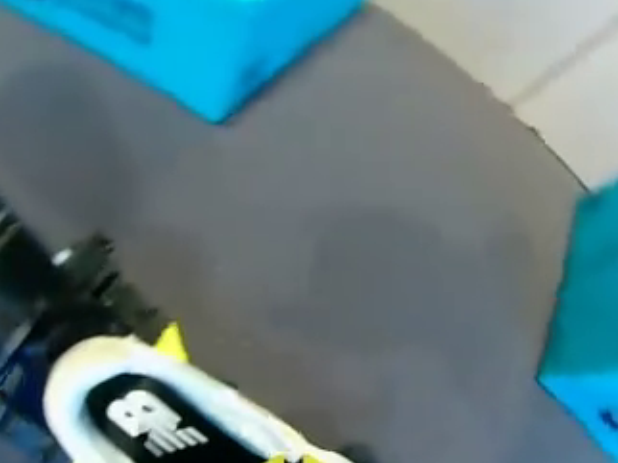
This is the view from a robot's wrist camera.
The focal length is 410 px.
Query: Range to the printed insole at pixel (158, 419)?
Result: 8.3 inches.
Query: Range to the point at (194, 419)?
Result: 8.6 inches.
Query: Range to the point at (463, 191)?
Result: 16.6 inches.
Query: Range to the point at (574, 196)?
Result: 20.2 inches.
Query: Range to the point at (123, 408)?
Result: 8.2 inches.
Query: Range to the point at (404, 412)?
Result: 12.1 inches.
